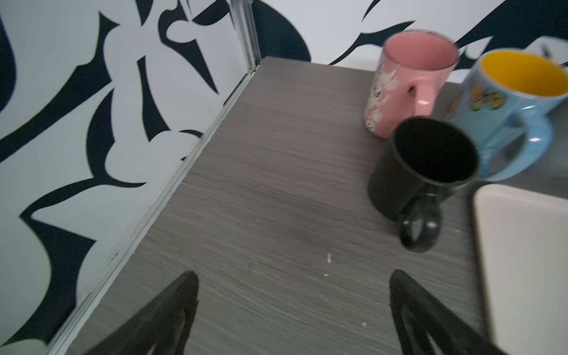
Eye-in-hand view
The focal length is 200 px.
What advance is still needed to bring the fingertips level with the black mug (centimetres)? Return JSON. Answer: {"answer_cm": 9.5}
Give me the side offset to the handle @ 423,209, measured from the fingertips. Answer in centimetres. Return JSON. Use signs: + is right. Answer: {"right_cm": 12.3}
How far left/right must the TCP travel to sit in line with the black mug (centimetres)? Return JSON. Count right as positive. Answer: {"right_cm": 12.0}
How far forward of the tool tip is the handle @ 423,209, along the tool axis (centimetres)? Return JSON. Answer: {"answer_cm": 8.6}
